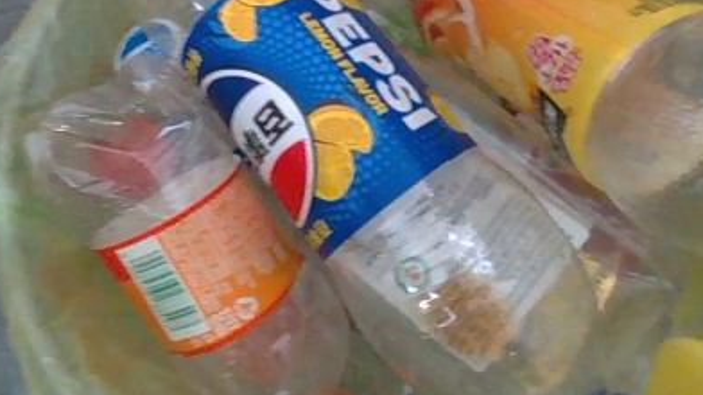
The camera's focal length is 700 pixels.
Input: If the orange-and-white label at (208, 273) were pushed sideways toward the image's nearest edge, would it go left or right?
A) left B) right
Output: A)
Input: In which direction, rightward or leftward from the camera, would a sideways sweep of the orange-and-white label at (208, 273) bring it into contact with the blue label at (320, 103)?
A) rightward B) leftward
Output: A)
